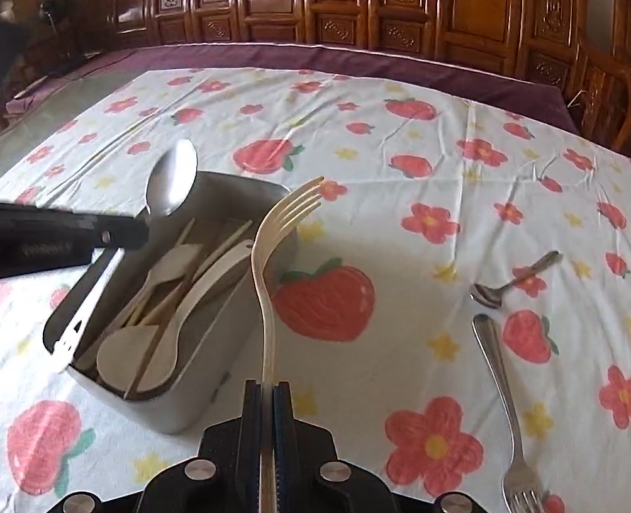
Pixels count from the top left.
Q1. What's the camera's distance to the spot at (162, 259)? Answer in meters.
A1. Approximately 0.310 meters.

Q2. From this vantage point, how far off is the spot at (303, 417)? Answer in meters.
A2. Approximately 0.235 meters.

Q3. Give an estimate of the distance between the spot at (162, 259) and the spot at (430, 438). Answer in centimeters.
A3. Approximately 25.0 centimeters.

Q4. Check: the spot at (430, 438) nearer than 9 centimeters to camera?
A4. No.

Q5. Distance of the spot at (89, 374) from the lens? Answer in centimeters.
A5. Approximately 24.8 centimeters.

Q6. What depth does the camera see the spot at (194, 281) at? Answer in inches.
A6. Approximately 12.1 inches.

